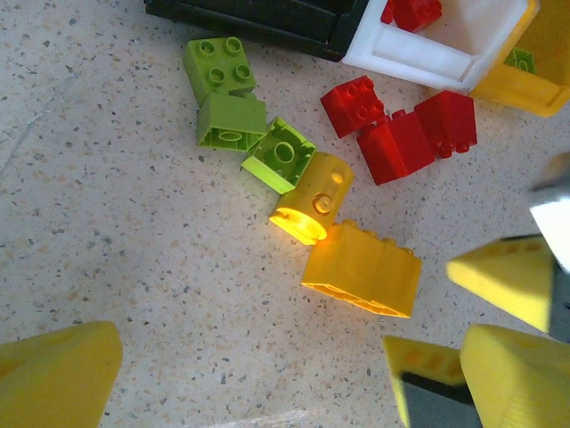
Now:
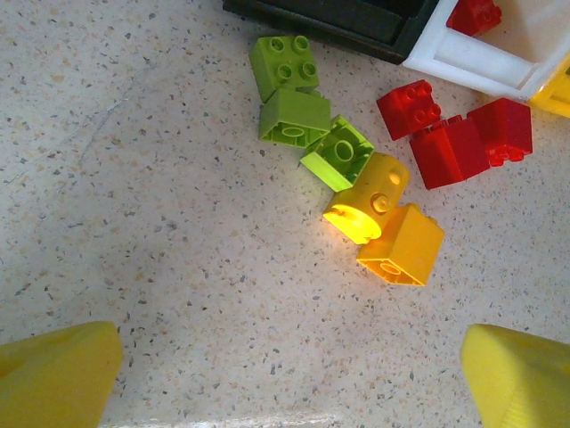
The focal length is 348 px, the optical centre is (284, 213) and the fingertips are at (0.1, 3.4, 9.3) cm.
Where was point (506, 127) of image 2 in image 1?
[450, 120]
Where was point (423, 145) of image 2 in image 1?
[369, 142]
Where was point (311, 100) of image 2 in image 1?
[244, 103]
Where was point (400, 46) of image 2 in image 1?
[336, 44]
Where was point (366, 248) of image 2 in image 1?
[315, 248]
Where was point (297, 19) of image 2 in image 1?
[226, 20]
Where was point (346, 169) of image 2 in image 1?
[289, 171]
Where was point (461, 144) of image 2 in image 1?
[405, 139]
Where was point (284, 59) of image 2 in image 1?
[216, 62]
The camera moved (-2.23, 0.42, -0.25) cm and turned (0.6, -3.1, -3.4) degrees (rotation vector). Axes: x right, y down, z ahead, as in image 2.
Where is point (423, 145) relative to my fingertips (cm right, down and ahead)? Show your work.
Match in image 1: (369, 142)
Lens distortion: small
With the camera's turn undone = (369, 142) rotated by (-0.6, 3.1, 3.4) degrees = (393, 151)
Shift in x = 393 - 423 = -30 px
Pixels from centre = 393 - 284 = 109 px
Depth = (focal length * move right - pixels from centre * move ahead) / shift = (348 * (-2.23) - 109 * (-0.25)) / (-30) = (-776.04 - (-27.25)) / (-30) = -748.79 / (-30) = 25.0 cm
Right of the camera = (x - centre x) * depth / focal length = (423 - 284) * 25.0 / 348 = 10.0 cm
Down from the camera = (y - centre y) * depth / focal length = (145 - 213) * 25.0 / 348 = -4.9 cm
Offset = (right, down, depth) - fingertips = (10.0, -4.9, 25.0) - (0.1, 3.4, 9.3) = (9.9, -8.3, 15.7) cm
Would the fingertips close on that exact spot? no
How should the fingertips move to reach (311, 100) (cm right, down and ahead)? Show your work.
Match in image 1: (244, 103)
Lens distortion: small
With the camera's turn undone = (244, 103) rotated by (-0.6, 3.1, 3.4) degrees = (269, 106)
Shift in x = 269 - 311 = -42 px
Pixels from centre = 269 - 284 = -15 px
Depth = (focal length * move right - pixels from centre * move ahead) / shift = (348 * (-2.23) - (-15) * (-0.25)) / (-42) = (-776.04 - 3.75) / (-42) = -779.79 / (-42) = 18.6 cm
Right of the camera = (x - centre x) * depth / focal length = (311 - 284) * 18.6 / 348 = 1.4 cm
Down from the camera = (y - centre y) * depth / focal length = (100 - 213) * 18.6 / 348 = -6.0 cm
Offset = (right, down, depth) - fingertips = (1.4, -6.0, 18.6) - (0.1, 3.4, 9.3) = (1.3, -9.4, 9.3) cm
Would the fingertips close on that exact spot? no
